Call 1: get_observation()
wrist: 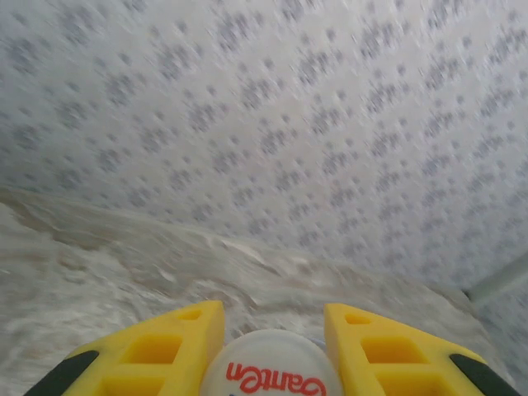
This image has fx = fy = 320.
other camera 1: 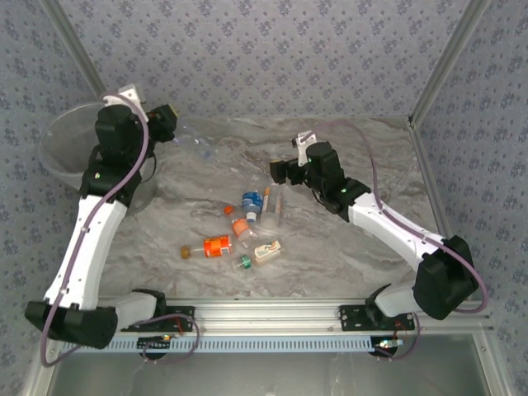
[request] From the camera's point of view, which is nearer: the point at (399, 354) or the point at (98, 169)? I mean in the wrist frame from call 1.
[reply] point at (399, 354)
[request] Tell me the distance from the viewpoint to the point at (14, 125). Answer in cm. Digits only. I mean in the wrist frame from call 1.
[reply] 46.7
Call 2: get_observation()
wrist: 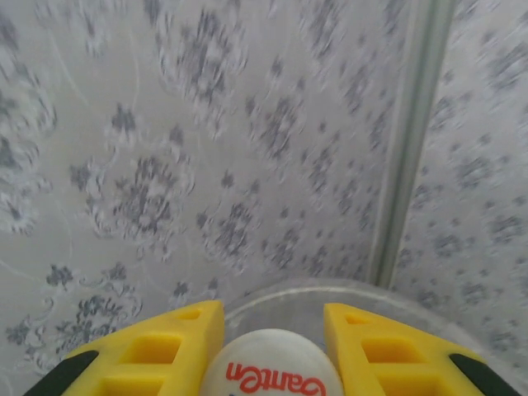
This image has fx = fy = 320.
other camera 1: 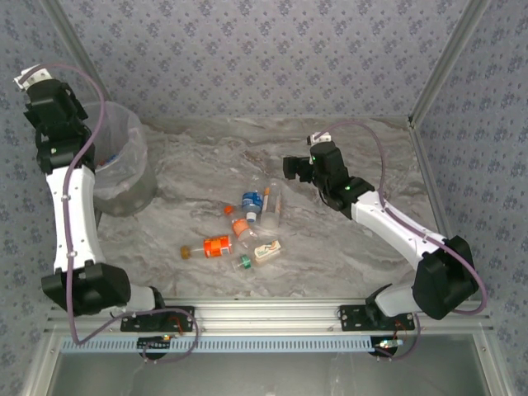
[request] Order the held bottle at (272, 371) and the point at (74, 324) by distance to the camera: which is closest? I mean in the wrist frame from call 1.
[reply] held bottle at (272, 371)
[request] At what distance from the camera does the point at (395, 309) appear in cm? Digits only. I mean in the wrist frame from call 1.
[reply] 70.3
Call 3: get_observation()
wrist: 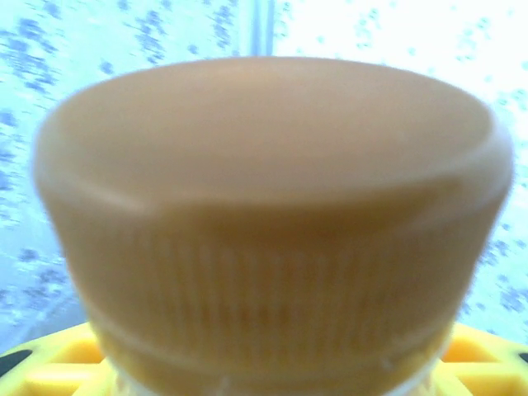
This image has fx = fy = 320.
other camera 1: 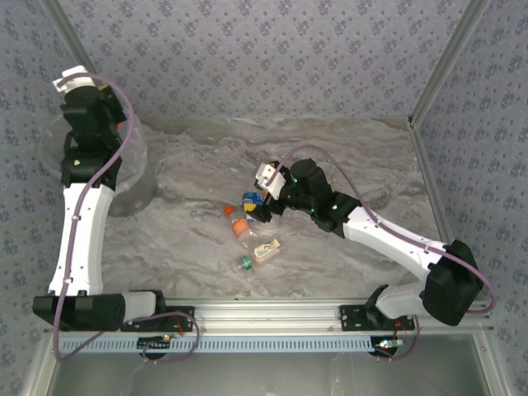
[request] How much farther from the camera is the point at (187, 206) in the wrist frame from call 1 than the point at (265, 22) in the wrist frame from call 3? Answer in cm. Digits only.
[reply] 16.6
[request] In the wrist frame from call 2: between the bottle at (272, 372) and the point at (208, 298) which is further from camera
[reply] point at (208, 298)
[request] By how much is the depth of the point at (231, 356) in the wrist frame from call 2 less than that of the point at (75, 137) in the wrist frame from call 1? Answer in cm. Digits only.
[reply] 41.5
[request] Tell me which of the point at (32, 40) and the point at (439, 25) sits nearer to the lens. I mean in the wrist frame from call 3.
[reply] point at (32, 40)
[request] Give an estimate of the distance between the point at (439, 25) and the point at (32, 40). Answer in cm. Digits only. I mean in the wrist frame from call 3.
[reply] 39.1
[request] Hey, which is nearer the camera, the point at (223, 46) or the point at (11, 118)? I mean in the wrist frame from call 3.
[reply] point at (11, 118)
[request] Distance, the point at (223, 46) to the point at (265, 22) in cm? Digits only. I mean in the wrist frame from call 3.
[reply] 7.5
